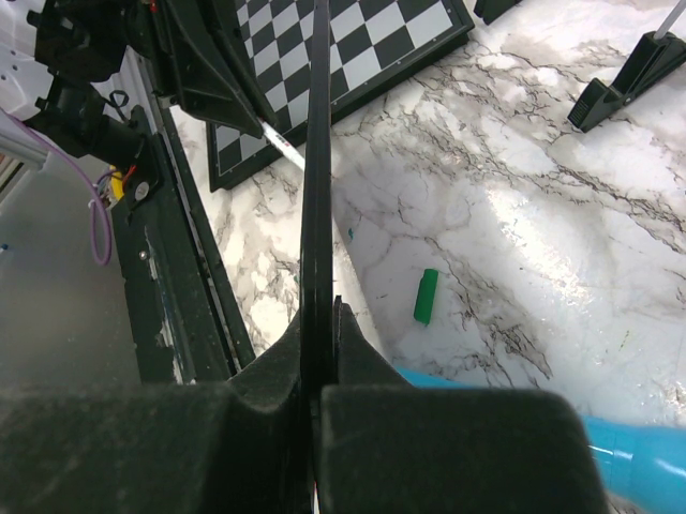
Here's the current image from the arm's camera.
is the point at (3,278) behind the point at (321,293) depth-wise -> Yes.
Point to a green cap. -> (426,296)
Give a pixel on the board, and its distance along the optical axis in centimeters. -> (343,66), 41.8 centimeters
